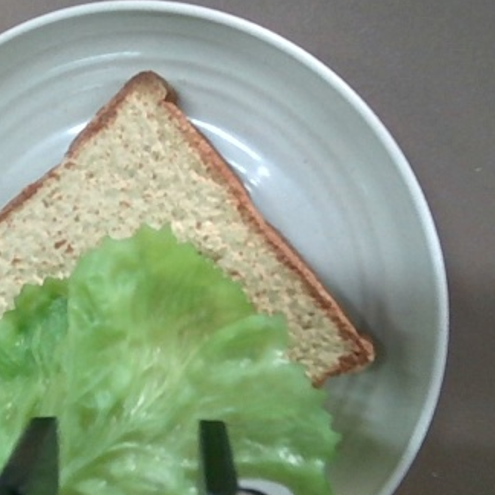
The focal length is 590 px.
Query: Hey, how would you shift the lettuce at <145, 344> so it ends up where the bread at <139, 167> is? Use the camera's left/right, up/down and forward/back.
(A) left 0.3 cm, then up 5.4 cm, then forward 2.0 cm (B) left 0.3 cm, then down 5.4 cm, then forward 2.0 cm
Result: A
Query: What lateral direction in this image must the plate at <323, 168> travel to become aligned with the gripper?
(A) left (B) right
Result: A
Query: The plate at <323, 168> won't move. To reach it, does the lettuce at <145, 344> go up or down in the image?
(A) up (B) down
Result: A
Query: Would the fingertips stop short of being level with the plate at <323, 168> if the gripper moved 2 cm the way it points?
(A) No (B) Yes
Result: B
